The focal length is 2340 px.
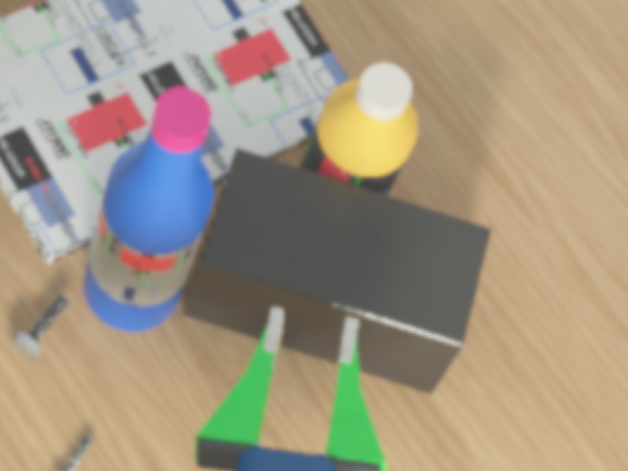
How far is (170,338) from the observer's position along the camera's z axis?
1.411 m

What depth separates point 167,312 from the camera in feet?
4.606

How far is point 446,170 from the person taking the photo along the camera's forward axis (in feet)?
4.904

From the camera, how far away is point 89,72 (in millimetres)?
1464

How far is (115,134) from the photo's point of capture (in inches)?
57.07

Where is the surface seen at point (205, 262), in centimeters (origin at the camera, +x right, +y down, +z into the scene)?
(-6.2, 1.6, 134.8)

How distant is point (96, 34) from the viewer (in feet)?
4.843

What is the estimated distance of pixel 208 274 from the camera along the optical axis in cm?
135.9

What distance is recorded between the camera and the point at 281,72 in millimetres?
1490

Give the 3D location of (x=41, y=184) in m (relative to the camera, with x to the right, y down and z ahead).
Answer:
(-0.167, -0.031, 1.426)

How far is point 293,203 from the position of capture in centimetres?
137.4

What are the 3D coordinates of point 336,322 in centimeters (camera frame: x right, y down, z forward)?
(1.3, 5.1, 137.1)
